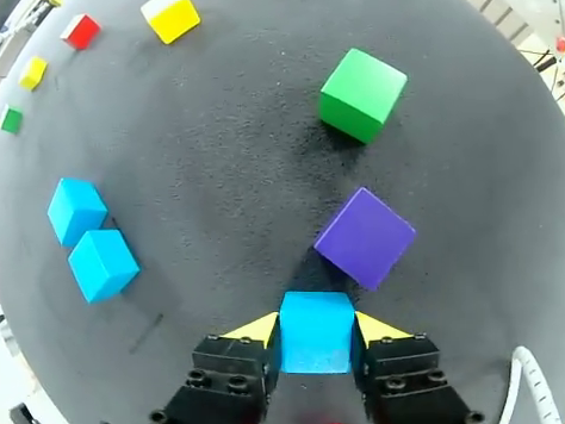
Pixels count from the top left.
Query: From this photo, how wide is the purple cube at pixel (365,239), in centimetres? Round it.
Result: 3
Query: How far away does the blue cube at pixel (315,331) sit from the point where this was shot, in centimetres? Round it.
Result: 10
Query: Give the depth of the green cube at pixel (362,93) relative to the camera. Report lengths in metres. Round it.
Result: 0.10
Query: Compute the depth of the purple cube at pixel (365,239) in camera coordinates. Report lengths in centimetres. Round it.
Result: 9
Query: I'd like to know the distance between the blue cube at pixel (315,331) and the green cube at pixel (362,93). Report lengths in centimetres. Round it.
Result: 10
